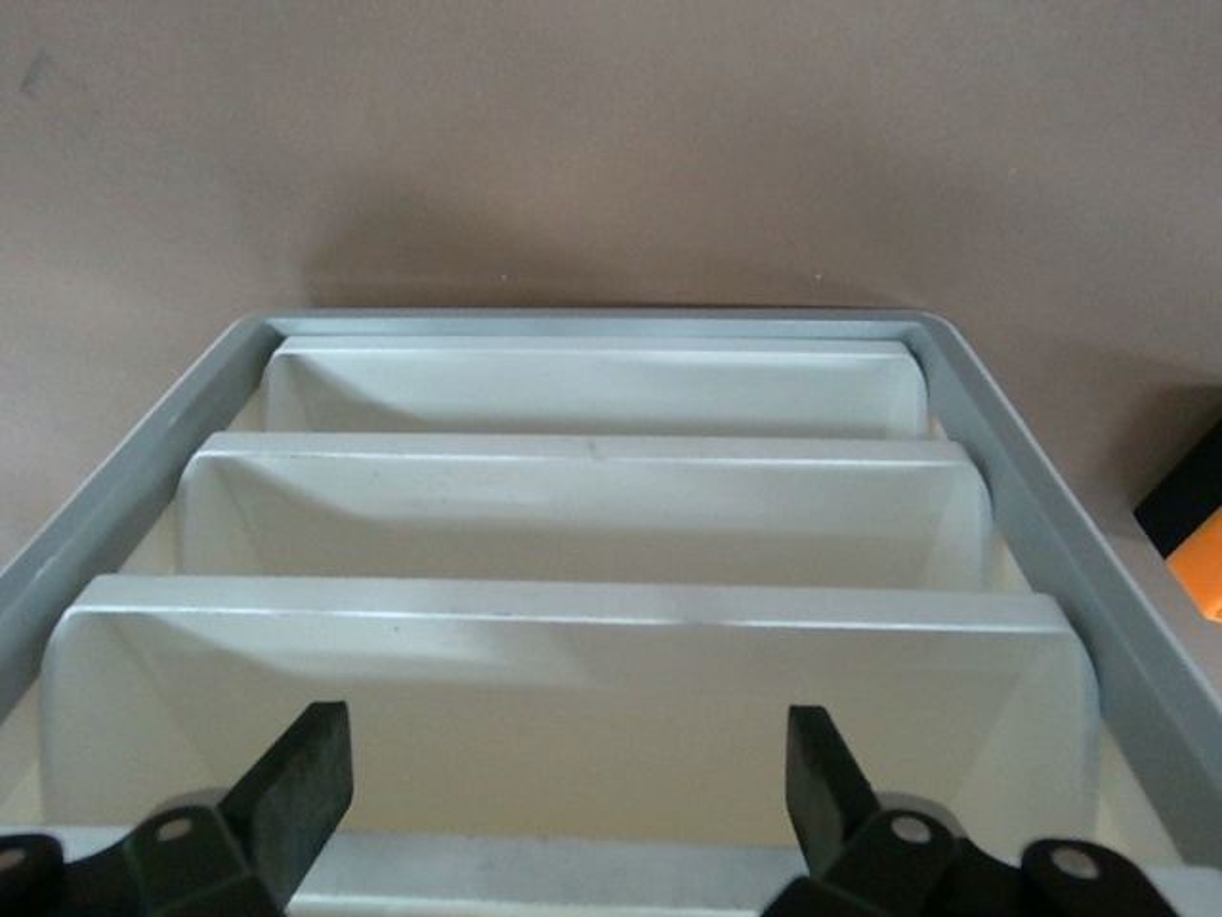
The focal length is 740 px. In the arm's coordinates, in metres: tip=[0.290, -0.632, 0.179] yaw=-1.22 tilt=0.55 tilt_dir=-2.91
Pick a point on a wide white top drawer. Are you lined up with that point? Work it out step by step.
Wide white top drawer: at (573, 870)
Going straight down, the gripper lands at: (582, 650)
Error right in the image ~ 0.005 m
Error up in the image ~ 0.007 m (as if seen from straight overhead; perspective puts the point's pixel below the landing spot)
Image right, in the arm's axes = (cos(yaw), sin(yaw)) = (cos(-1.22), sin(-1.22)) = (0.344, -0.939)
Image up, in the arm's axes = (-sin(yaw), cos(yaw)) = (0.939, 0.344)
Move = error right * image right + error up * image up = 0.005 * (0.344, -0.939) + 0.007 * (0.939, 0.344) = (0.008, -0.002) m
Target = tip + move = (0.290, -0.632) + (0.008, -0.002) = (0.298, -0.634) m
Distance to move = sqrt(0.008**2 + (-0.002)**2) = 0.008 m
Lined up (within 0.02 m)? 0.008 < 0.02, so yes
